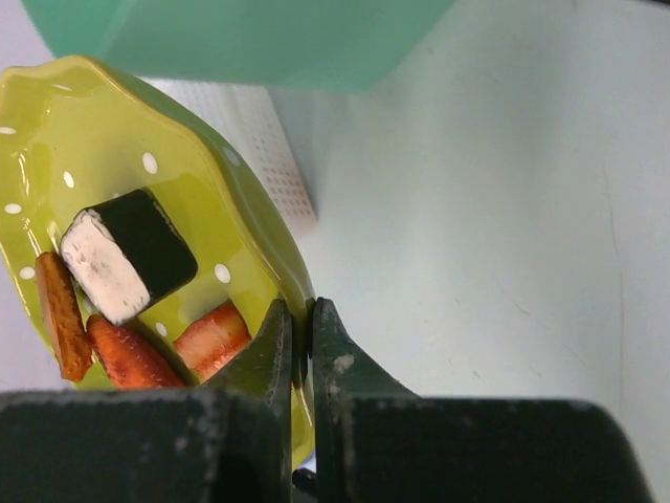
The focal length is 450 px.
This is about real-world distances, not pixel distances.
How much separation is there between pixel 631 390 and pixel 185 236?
1.086ft

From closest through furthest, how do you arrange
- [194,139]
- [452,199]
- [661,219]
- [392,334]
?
[194,139]
[661,219]
[452,199]
[392,334]

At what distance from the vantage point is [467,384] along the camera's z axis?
0.407 meters

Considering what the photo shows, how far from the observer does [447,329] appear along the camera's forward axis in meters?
0.410

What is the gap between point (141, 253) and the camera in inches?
6.04

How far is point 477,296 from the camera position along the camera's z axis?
0.388 meters

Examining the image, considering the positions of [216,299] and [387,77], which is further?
[387,77]

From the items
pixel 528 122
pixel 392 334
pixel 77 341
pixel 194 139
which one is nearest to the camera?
pixel 194 139

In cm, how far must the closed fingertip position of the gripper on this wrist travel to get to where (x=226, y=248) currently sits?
3.4

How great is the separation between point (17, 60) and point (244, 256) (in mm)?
715

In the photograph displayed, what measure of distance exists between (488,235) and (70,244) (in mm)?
309

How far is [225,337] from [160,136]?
7.4 cm

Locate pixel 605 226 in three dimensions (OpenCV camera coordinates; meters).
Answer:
(0.188, -0.017, 0.325)

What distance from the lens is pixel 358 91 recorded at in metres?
0.427

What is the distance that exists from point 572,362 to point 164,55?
0.350m

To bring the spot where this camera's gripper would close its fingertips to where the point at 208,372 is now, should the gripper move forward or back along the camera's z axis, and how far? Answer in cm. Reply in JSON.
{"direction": "forward", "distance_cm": 2.1}

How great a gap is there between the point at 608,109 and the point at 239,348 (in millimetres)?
297

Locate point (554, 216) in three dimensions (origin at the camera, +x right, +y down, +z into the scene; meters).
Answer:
(0.162, -0.026, 0.344)

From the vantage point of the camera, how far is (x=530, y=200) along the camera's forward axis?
0.352m

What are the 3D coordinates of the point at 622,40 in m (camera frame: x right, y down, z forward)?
(0.186, -0.137, 0.303)

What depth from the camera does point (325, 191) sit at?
470mm

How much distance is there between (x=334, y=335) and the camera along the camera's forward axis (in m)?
0.106

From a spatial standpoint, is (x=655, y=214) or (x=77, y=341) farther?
(x=655, y=214)

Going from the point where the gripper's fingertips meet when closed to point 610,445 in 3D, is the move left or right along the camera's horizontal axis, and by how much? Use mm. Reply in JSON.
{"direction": "right", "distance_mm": 30}

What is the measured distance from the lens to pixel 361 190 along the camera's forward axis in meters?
0.441

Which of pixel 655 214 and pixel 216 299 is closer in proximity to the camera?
pixel 216 299

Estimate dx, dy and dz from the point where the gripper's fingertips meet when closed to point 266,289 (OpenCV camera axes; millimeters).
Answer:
(-13, -5, -1)
